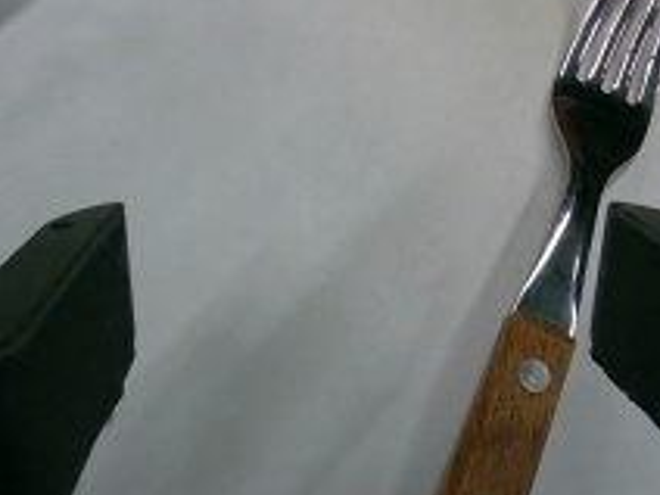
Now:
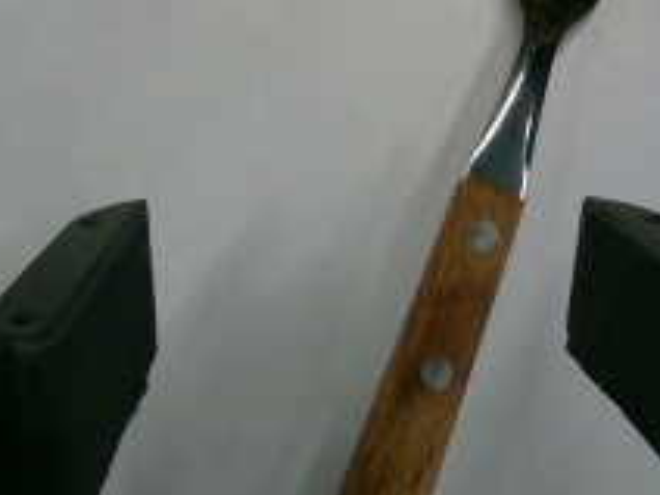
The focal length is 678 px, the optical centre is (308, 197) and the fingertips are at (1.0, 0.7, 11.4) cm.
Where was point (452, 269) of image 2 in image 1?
[502, 408]
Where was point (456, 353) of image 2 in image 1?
out of view
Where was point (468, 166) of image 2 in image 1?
[517, 300]
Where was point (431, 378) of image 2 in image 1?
out of view
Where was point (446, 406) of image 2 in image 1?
out of view
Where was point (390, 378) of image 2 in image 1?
out of view
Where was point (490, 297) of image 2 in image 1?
[541, 440]
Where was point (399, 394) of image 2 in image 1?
out of view
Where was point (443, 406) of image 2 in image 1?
out of view
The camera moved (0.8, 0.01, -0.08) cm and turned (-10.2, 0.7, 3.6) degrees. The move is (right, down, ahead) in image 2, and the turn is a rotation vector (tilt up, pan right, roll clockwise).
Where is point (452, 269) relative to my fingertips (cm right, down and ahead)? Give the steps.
Match in image 1: (502, 408)
Lens distortion: small
With the camera's turn undone = (502, 408) rotated by (10.2, -0.7, -3.6) degrees = (495, 269)
Parallax in x = 495 - 452 = 43 px
Pixels from centre = 495 - 308 = 187 px
Depth = (focal length · move right - pixels from centre · move ahead) / parallax = (678 · 0.8 - 187 · (-0.08)) / 43 = (542.4 - (-14.96)) / 43 = 557.36 / 43 = 13.0 cm
Right of the camera = (x - centre x) · depth / focal length = (452 - 308) · 13.0 / 678 = 2.8 cm
Down from the camera = (y - centre y) · depth / focal length = (269 - 197) · 13.0 / 678 = 1.4 cm
Offset = (right, down, depth) - fingertips = (2.8, 1.4, 13.0) - (1.0, 0.7, 11.4) = (1.8, 0.7, 1.6) cm
Would closing now pinch that exact spot? maybe
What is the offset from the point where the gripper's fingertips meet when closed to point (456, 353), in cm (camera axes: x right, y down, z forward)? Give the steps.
Match in image 1: out of view, so can't triangulate
Estimated depth ≈ 12.5 cm
Right of the camera = (x - centre x) · depth / focal length = (456 - 308) · 12.5 / 678 = 2.7 cm
Down from the camera = (y - centre y) · depth / focal length = (353 - 197) · 12.5 / 678 = 2.9 cm
Offset = (right, down, depth) - fingertips = (2.7, 2.9, 12.5) - (1.0, 0.7, 11.4) = (1.7, 2.2, 1.1) cm
Would closing now pinch that exact spot? no
